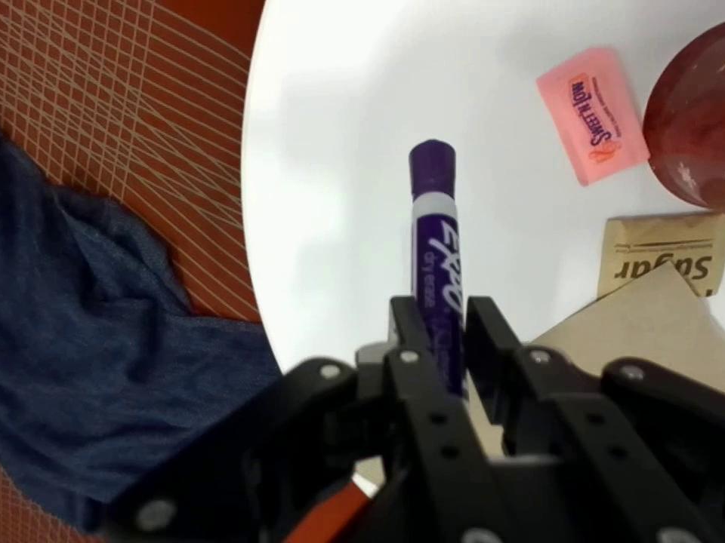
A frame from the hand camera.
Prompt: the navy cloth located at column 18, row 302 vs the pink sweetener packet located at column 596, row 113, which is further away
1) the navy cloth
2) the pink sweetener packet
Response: 1

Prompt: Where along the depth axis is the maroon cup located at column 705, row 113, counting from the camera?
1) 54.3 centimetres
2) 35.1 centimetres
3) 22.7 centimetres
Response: 3

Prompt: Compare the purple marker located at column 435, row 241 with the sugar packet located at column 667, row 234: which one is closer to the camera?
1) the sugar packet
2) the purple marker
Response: 2

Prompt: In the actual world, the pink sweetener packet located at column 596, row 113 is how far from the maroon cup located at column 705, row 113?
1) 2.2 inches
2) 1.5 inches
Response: 1

